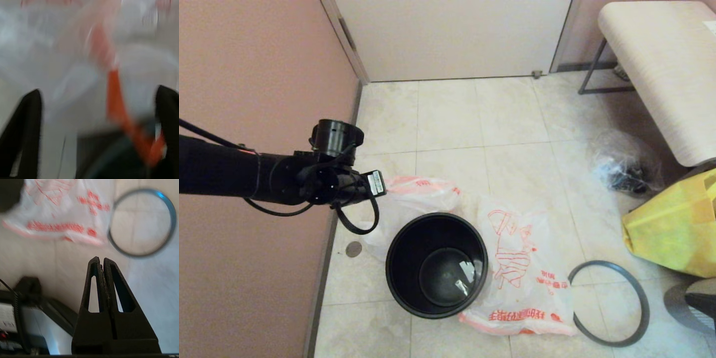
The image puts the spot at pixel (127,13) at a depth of 50.8 cm.
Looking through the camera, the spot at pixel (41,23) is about 49.9 cm away.
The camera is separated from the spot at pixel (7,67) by 50.0 cm.
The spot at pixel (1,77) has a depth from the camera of 51.2 cm.
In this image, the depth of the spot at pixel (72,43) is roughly 50.1 cm.
